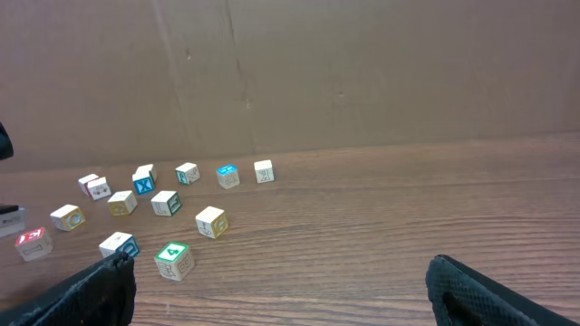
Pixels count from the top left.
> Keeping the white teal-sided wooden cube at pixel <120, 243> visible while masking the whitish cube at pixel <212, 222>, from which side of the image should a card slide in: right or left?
Right.
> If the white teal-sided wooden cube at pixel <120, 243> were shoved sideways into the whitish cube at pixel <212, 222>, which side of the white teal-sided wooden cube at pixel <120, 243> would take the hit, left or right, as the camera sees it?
Right.
